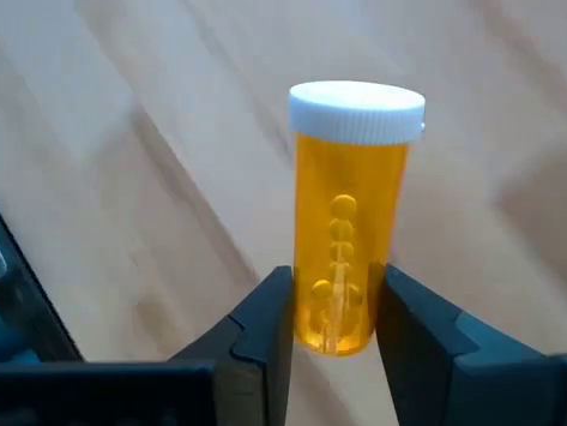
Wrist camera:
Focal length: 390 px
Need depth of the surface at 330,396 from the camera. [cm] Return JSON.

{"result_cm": 15.2}

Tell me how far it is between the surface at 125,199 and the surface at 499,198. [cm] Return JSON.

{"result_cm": 15.4}

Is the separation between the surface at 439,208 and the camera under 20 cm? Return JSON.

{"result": true}

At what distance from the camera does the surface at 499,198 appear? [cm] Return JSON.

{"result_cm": 13.3}

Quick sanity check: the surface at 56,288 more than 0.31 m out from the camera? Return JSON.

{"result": false}

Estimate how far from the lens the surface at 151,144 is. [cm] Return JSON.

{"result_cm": 17.4}

